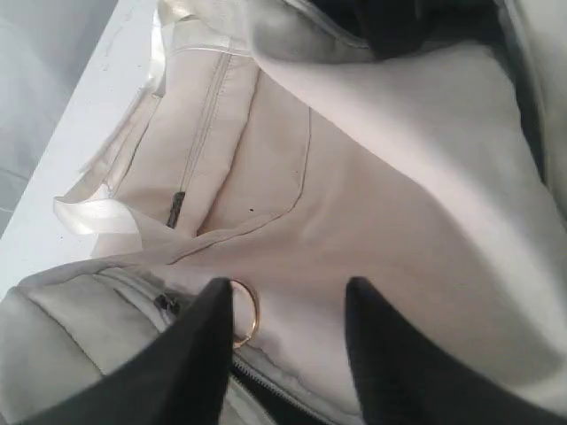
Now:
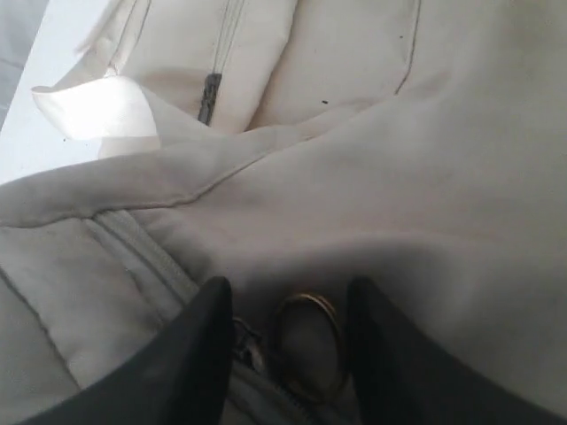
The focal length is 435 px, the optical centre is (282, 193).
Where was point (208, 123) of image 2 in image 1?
[174, 223]
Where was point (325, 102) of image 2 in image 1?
[251, 210]
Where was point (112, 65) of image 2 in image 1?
[105, 182]
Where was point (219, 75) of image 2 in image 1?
[183, 193]
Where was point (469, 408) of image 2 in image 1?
on the gripper
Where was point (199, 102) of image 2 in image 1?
[169, 211]
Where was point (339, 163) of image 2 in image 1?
[250, 246]
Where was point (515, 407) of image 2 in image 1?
on the gripper
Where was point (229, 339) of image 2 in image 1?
on the gripper
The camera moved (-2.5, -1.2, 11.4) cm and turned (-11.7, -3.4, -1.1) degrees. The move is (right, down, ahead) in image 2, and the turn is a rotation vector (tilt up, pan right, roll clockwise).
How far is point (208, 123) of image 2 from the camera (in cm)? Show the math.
Match in image 1: (174, 223)
Lens distortion: small
Without the rotation = (174, 223) rotated by (11.7, 3.4, 1.1) degrees = (201, 132)
Disparity in y = 132 - 123 = 9 px, too small to triangulate
Depth by eye: about 22.7 cm
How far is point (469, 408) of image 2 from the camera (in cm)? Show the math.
Match in image 1: it moves with the camera, so can't triangulate
Depth by eye: about 6.2 cm
